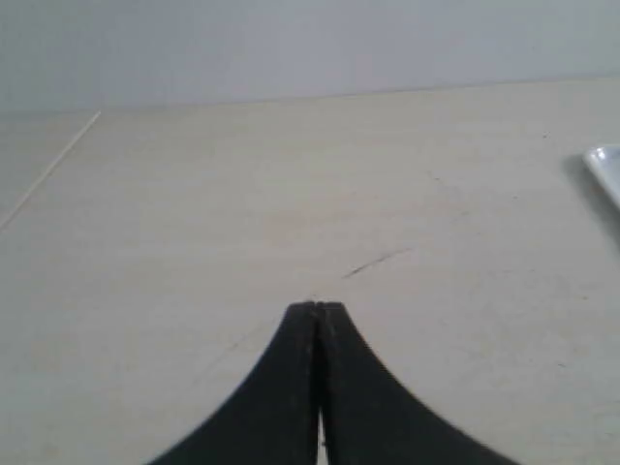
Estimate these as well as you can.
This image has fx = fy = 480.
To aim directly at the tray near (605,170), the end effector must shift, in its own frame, down.
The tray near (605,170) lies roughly 433 mm from the fingertips.
